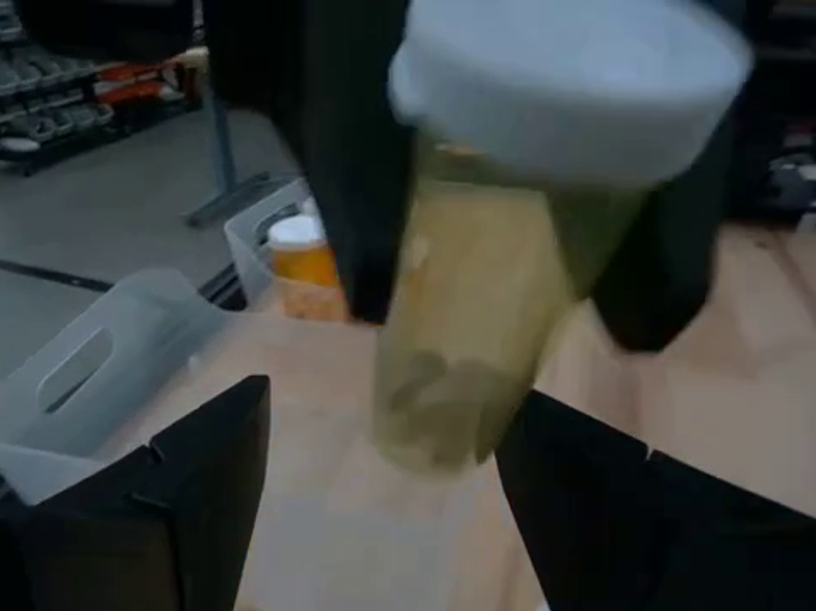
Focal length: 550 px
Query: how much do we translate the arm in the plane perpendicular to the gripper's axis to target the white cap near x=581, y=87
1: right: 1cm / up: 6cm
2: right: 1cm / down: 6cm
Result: 1
